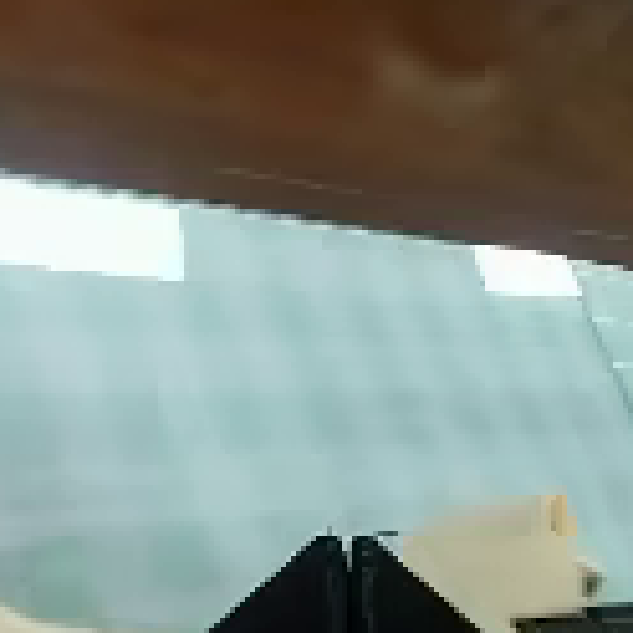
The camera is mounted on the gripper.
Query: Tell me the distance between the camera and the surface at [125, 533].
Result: About 24.5 inches
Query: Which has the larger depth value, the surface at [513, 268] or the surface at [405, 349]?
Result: The surface at [513, 268]
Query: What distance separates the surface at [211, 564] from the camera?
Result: About 25.5 inches
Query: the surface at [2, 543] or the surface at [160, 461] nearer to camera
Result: The surface at [2, 543]
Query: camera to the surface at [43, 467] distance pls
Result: About 24.0 inches
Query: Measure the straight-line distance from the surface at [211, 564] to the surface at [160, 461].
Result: About 2.4 inches
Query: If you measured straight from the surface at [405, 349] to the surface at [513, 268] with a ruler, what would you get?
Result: About 8.1 inches
